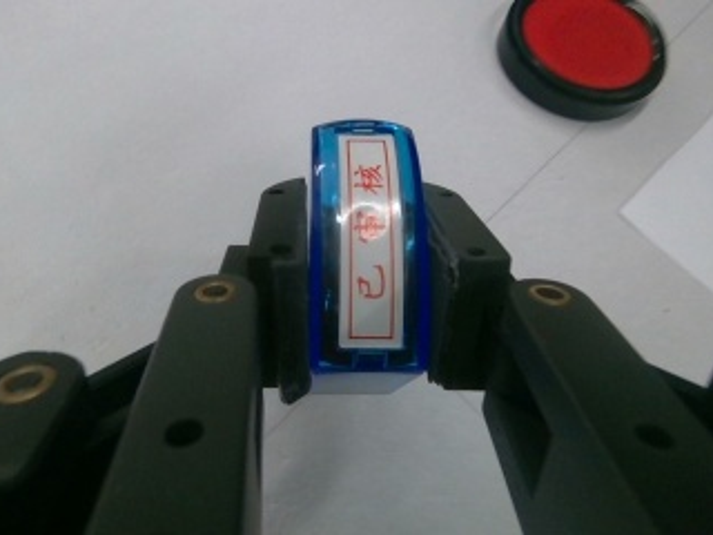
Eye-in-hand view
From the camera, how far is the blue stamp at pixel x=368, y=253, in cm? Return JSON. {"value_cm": 9.6}
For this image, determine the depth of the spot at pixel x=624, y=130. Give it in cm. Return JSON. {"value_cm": 20.9}
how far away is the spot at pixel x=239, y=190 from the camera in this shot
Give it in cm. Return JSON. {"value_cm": 17.6}
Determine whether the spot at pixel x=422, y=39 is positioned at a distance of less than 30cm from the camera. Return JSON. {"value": true}
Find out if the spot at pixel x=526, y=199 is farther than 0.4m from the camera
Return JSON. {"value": false}
